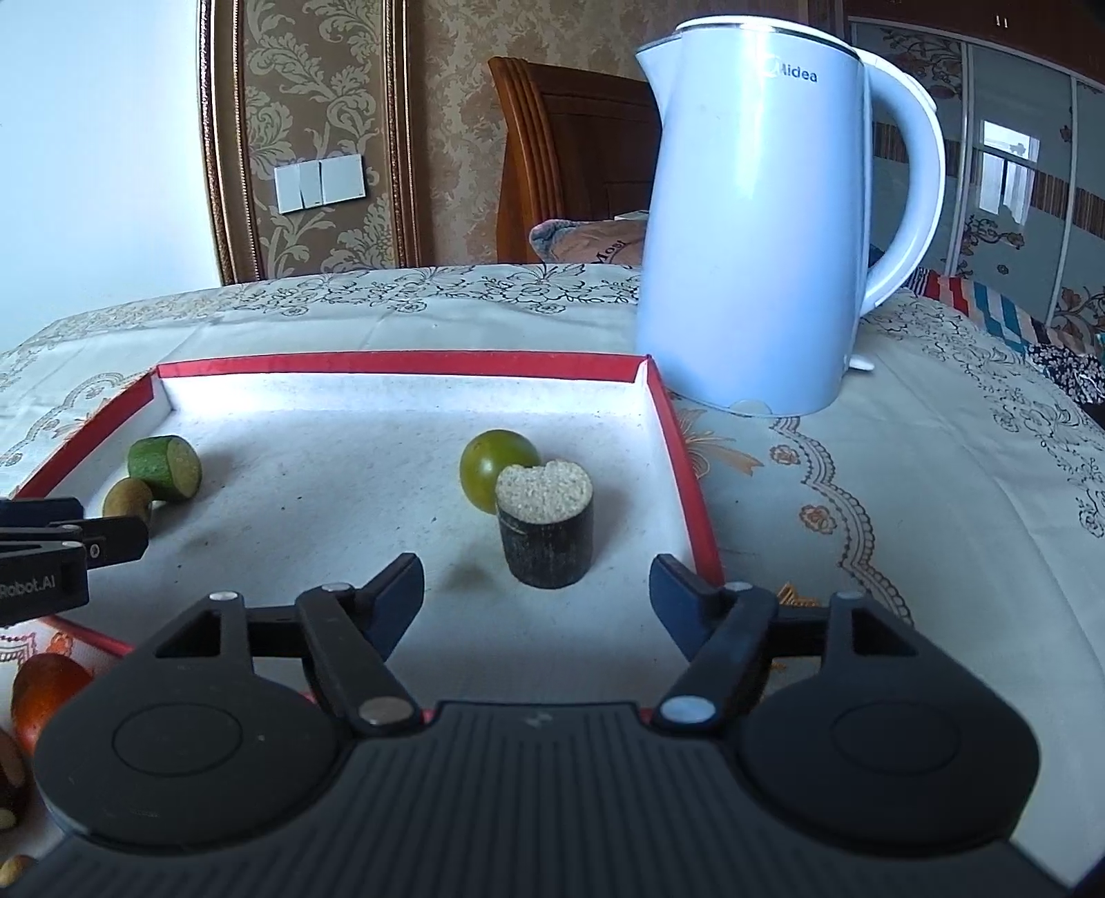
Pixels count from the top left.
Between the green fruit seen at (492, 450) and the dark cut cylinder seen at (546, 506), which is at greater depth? Between the green fruit seen at (492, 450) and the dark cut cylinder seen at (546, 506), the greater distance from the camera belongs to the green fruit.
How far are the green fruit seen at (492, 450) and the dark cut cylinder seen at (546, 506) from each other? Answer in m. The real-world distance between the green fruit seen at (492, 450) and the dark cut cylinder seen at (546, 506) is approximately 0.037 m.
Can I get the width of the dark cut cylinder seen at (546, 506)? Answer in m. The breadth of the dark cut cylinder seen at (546, 506) is about 0.031 m.
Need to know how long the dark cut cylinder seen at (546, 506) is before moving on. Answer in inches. Taking its longest dimension, the dark cut cylinder seen at (546, 506) measures about 1.7 in.
